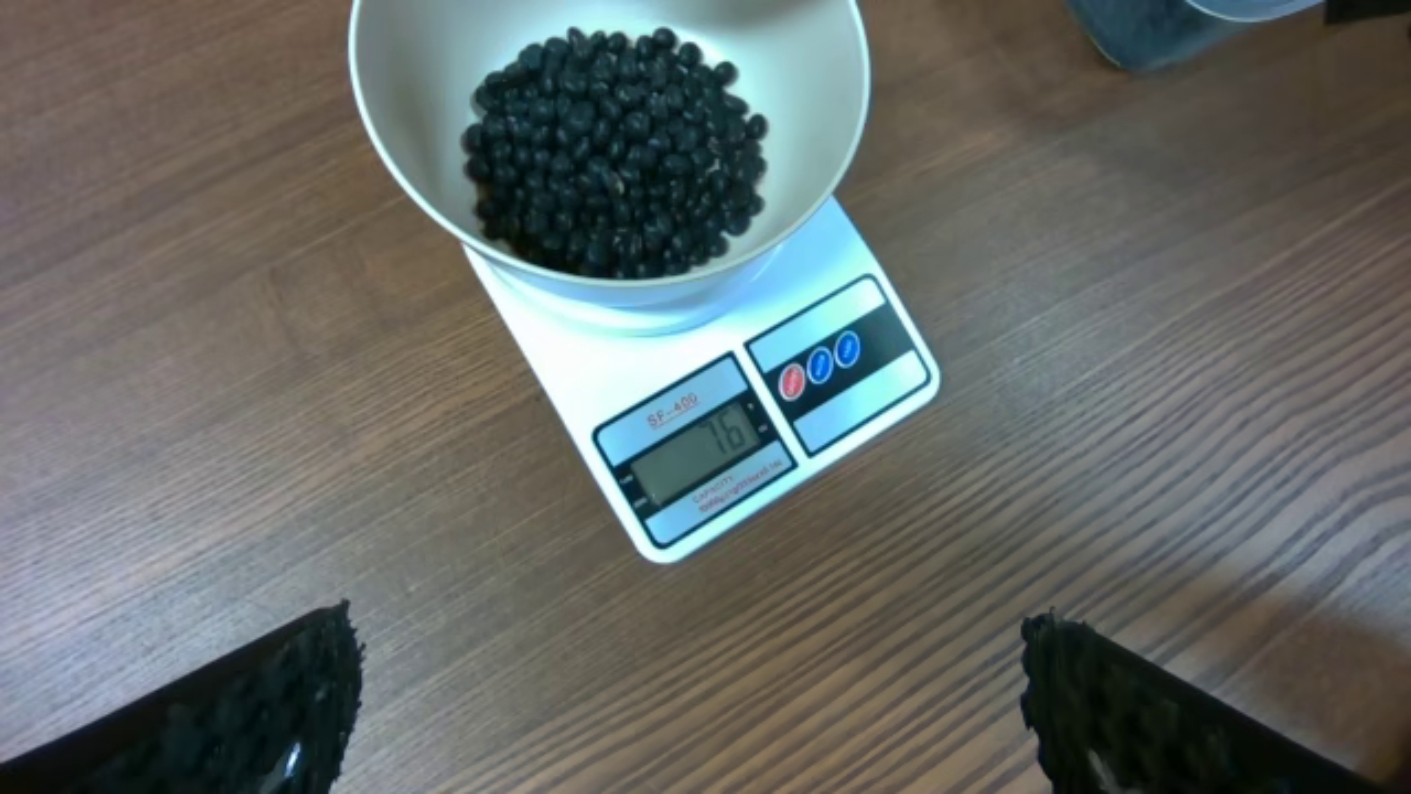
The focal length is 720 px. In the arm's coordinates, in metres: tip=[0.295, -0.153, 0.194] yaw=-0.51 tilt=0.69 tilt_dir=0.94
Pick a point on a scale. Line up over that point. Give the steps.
Scale: pixel (717, 400)
Spot straight below the gripper: (654, 594)
Error right in the picture ≈ 0.023 m
Error up in the picture ≈ 0.077 m
Picture right, in the arm's axes = (cos(yaw), sin(yaw)) = (cos(-0.51), sin(-0.51)) = (0.873, -0.488)
Picture up, in the arm's axes = (-sin(yaw), cos(yaw)) = (0.488, 0.873)
Move = error right × picture right + error up × picture up = 0.023 × (0.873, -0.488) + 0.077 × (0.488, 0.873) = (0.058, 0.056) m
New position = tip + move = (0.295, -0.153) + (0.058, 0.056) = (0.353, -0.097) m
Length of the move = √(0.058² + 0.056²) = 0.081 m
Lined up before the move (within 0.02 m)? 0.081 ≥ 0.02, so no
